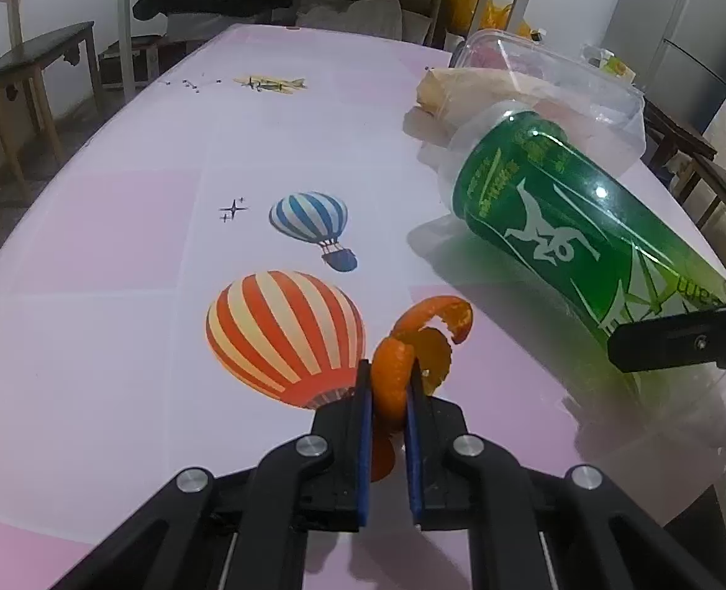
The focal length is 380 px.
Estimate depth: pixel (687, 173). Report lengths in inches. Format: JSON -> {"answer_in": 37.2}
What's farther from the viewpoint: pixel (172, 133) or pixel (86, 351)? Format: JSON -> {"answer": "pixel (172, 133)"}
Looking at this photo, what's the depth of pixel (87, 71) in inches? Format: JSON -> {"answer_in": 40.8}
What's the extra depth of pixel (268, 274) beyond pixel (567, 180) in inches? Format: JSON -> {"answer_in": 1.1}
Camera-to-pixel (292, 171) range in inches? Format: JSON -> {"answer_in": 8.7}
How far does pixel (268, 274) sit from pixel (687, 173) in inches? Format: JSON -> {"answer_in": 58.9}
